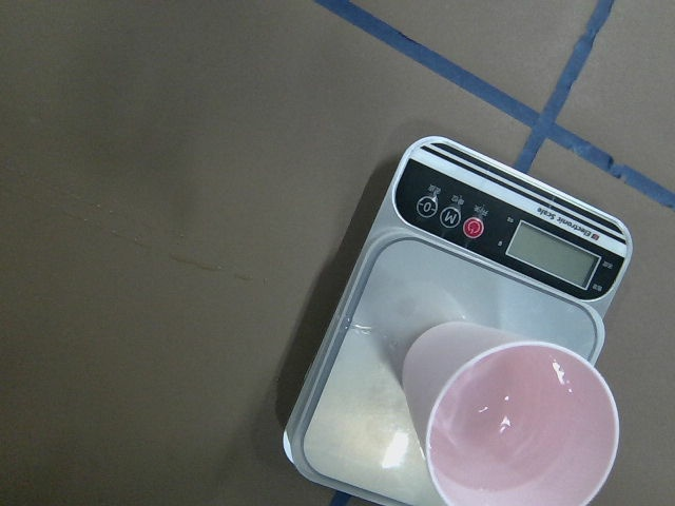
Pixel column 406, row 61 has a depth from the camera of 282 millimeters.
The distance between the lens and pixel column 631, row 426 is 318 millimeters.
From where the picture was taken, pixel column 505, row 366 is about 257 millimeters away.
Along the camera's viewing axis, pixel column 559, row 289 is 284 millimeters out.
Seen from the camera, pixel column 338, row 56 lies at a depth of 279 millimeters.
Looking through the camera, pixel column 147, row 268 is about 282 millimeters away.
Measured from the camera, pixel column 504, row 132 is 291 millimeters away.
Pixel column 147, row 268 lies at a distance from pixel column 505, row 366 of about 206 millimeters.
